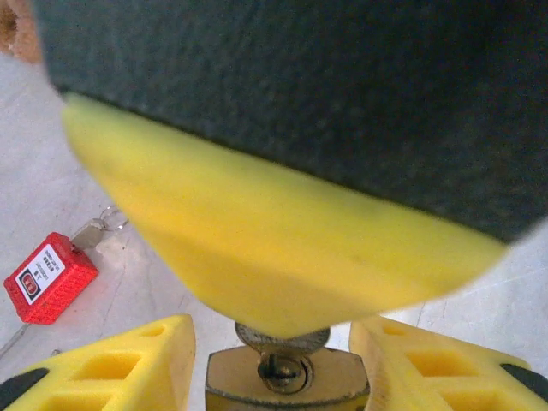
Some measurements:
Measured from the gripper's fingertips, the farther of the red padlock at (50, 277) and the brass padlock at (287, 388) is the red padlock.
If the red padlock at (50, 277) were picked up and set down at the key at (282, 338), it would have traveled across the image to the right.
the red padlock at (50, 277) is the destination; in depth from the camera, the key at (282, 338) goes farther
